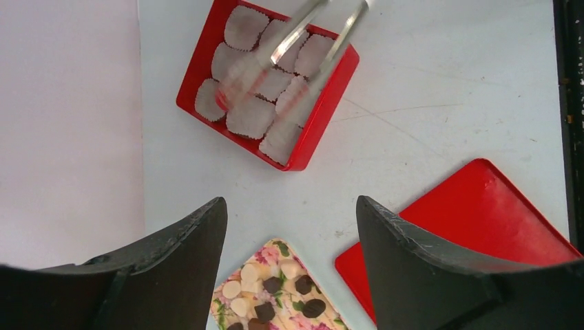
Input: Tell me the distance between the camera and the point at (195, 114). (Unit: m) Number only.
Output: 0.516
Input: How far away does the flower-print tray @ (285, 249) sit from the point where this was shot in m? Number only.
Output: 0.478
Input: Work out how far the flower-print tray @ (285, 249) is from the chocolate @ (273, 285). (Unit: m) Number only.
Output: 0.059
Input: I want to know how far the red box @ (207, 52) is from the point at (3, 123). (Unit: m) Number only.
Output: 0.321
